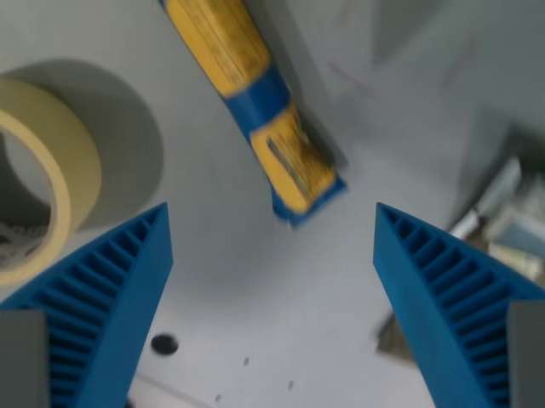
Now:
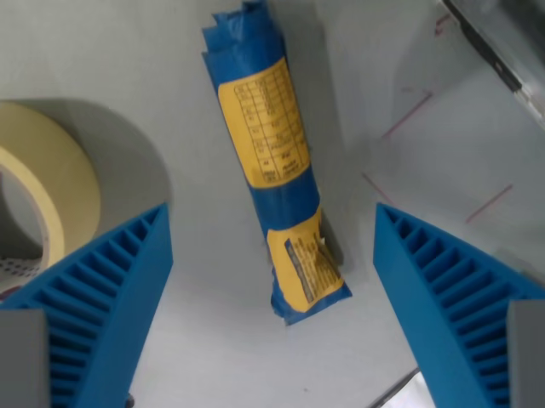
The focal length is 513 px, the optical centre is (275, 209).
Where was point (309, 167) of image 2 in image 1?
[273, 66]
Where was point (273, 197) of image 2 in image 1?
[243, 98]
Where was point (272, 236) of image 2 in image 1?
[255, 138]
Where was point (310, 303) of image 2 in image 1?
[306, 198]
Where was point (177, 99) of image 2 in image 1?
[139, 35]
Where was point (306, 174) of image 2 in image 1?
[270, 72]
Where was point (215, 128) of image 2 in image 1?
[180, 56]
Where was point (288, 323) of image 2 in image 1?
[293, 226]
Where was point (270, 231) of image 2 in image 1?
[251, 134]
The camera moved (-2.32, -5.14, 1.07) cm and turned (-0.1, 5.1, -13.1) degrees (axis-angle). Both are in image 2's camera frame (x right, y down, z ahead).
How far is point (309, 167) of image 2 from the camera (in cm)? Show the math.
In image 1: (273, 66)
Lens distortion: small
With the camera's turn undone = (273, 66) rotated by (0.1, -5.1, 13.1) degrees = (260, 63)
Parallax in y = 63 - 167 = -104 px
Pixels from centre = 63 - 209 = -146 px
Depth = (focal length · move down - pixels from centre · move ahead) / parallax = (513 · (-5.14) - (-146) · 1.07) / (-104) = (-2636.82 - (-156.22)) / (-104) = -2480.6 / (-104) = 23.9 cm
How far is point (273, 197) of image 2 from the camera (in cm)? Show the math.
In image 1: (243, 98)
Lens distortion: small
With the camera's turn undone = (243, 98) rotated by (0.1, -5.1, 13.1) degrees = (224, 87)
Parallax in y = 87 - 197 = -110 px
Pixels from centre = 87 - 209 = -122 px
Depth = (focal length · move down - pixels from centre · move ahead) / parallax = (513 · (-5.14) - (-122) · 1.07) / (-110) = (-2636.82 - (-130.54)) / (-110) = -2506.28 / (-110) = 22.8 cm
